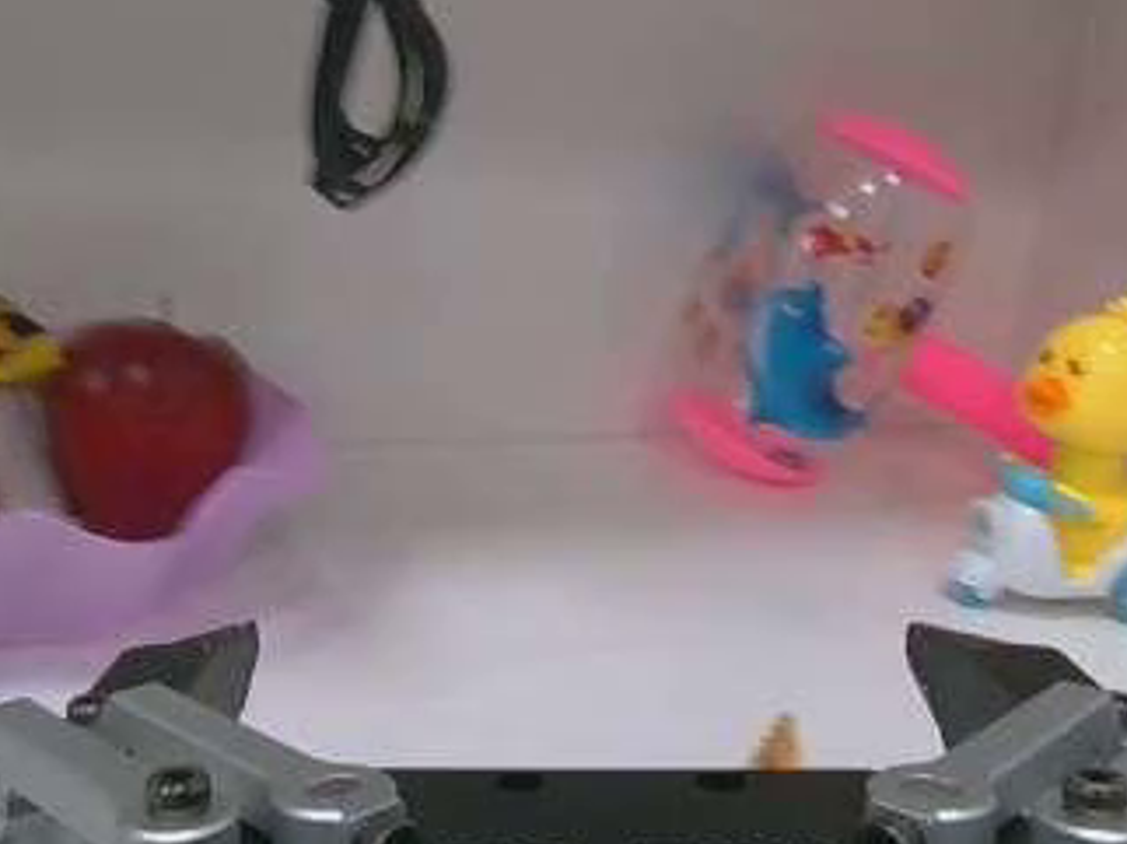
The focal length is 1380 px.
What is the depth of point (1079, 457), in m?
0.534
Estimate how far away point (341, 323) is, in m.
0.635
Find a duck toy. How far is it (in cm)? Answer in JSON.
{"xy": [1062, 534], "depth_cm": 53.2}
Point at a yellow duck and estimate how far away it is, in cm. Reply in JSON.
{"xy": [1100, 379], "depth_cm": 52.2}
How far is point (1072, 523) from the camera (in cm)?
53.1
